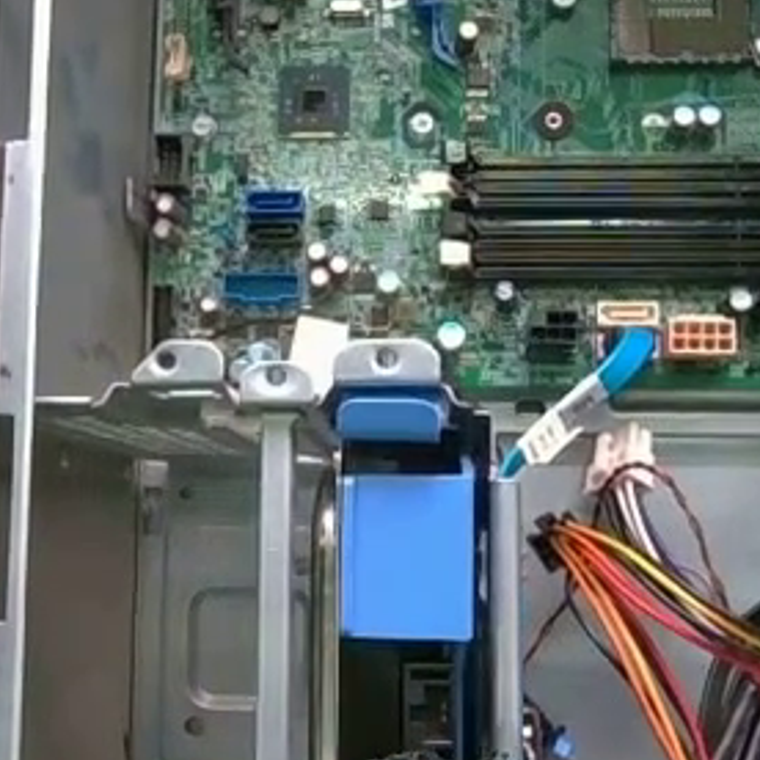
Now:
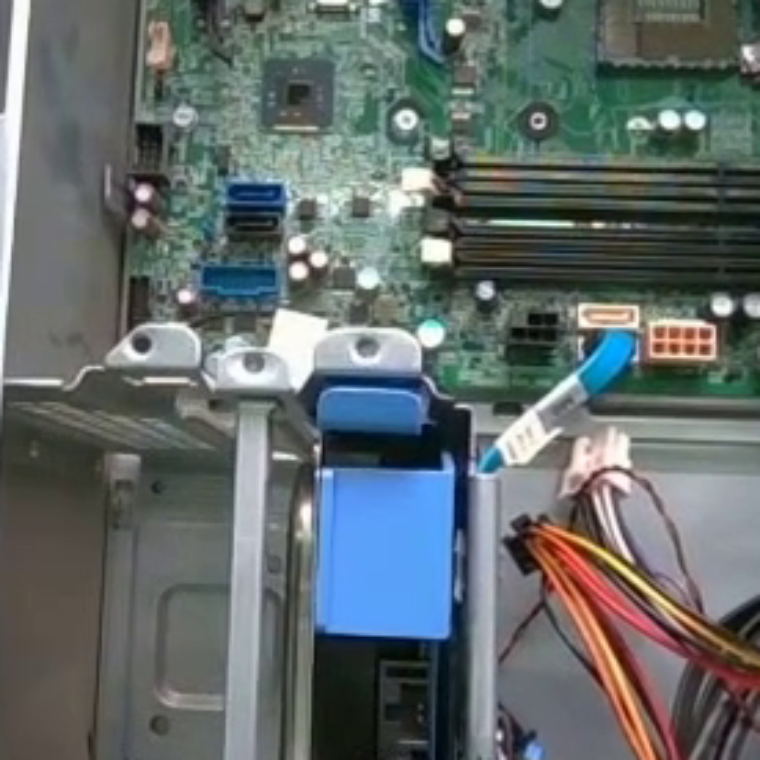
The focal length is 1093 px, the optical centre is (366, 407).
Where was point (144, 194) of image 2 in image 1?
[165, 204]
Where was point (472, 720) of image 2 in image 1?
[497, 717]
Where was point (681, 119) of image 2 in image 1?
[696, 115]
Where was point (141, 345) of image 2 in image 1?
[166, 361]
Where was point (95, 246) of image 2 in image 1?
[118, 257]
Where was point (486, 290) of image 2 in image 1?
[505, 290]
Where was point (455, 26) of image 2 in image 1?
[469, 28]
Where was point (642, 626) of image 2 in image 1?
[667, 621]
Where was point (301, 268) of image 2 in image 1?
[322, 273]
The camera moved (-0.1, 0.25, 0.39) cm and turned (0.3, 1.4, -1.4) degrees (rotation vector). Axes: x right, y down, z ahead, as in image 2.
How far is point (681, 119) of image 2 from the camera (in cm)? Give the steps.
Same point in image 1: (696, 115)
Lens distortion: small
With the camera's turn undone = (696, 115) rotated by (-0.3, -1.4, 1.4) degrees = (674, 131)
Shift in y = 131 - 119 = 12 px
Pixels from centre = 131 - 407 = -276 px
Depth = (focal length * move down - pixels from centre * move ahead) / shift = (1093 * 0.25 - (-276) * 0.39) / 12 = (273.25 - (-107.64)) / 12 = 380.89 / 12 = 31.7 cm
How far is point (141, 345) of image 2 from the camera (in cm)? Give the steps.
Same point in image 1: (166, 361)
Lens distortion: small
With the camera's turn undone = (166, 361) rotated by (-0.3, -1.4, 1.4) degrees = (139, 361)
Shift in y = 361 - 345 = 16 px
Pixels from centre = 361 - 407 = -46 px
Depth = (focal length * move down - pixels from centre * move ahead) / shift = (1093 * 0.25 - (-46) * 0.39) / 16 = (273.25 - (-17.94)) / 16 = 291.19 / 16 = 18.2 cm
